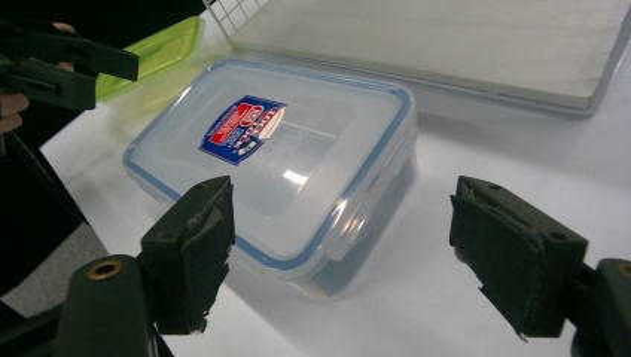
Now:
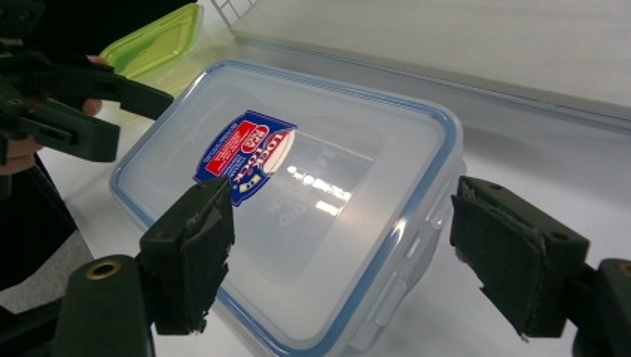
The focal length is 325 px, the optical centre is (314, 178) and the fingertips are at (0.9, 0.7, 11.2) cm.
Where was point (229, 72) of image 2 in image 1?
[229, 68]
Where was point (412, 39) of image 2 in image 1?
[386, 45]
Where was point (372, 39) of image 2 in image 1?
[352, 46]
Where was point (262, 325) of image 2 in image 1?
[255, 246]
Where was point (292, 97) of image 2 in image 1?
[282, 84]
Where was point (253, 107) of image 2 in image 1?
[250, 93]
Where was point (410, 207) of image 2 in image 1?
[371, 158]
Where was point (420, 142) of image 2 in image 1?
[381, 111]
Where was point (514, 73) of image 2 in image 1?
[466, 70]
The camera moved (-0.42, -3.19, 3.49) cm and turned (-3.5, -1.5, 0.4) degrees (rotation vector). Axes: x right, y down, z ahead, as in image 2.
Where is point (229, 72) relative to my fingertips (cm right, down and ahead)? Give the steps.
In image 1: (229, 68)
Lens distortion: small
With the camera's turn undone = (229, 68) rotated by (3.5, 1.5, -0.4) degrees = (235, 47)
Parallax in y = 47 - 72 = -25 px
Pixels from centre = 47 - 178 = -131 px
Depth = (focal length × move down - pixels from centre × move ahead) / parallax = (325 × (-3.19) - (-131) × 3.49) / (-25) = (-1036.75 - (-457.19)) / (-25) = -579.56 / (-25) = 23.2 cm
Right of the camera = (x - centre x) × depth / focal length = (229 - 314) × 23.2 / 325 = -6.1 cm
Down from the camera = (y - centre y) × depth / focal length = (72 - 178) × 23.2 / 325 = -7.6 cm
From the fingertips = (right, down, depth) - fingertips = (-6.1, -7.6, 23.2) - (0.9, 0.7, 11.2) = (-7.0, -8.3, 12.0) cm
Between the fingers? no
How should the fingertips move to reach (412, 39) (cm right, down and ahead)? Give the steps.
In image 1: (386, 45)
Lens distortion: small
With the camera's turn undone = (386, 45) rotated by (3.5, 1.5, -0.4) degrees = (396, 20)
Parallax in y = 20 - 39 = -19 px
Pixels from centre = 20 - 178 = -158 px
Depth = (focal length × move down - pixels from centre × move ahead) / parallax = (325 × (-3.19) - (-158) × 3.49) / (-19) = (-1036.75 - (-551.42)) / (-19) = -485.33 / (-19) = 25.5 cm
Right of the camera = (x - centre x) × depth / focal length = (412 - 314) × 25.5 / 325 = 7.7 cm
Down from the camera = (y - centre y) × depth / focal length = (39 - 178) × 25.5 / 325 = -10.9 cm
From the fingertips = (right, down, depth) - fingertips = (7.7, -10.9, 25.5) - (0.9, 0.7, 11.2) = (6.8, -11.6, 14.3) cm
Between the fingers? no
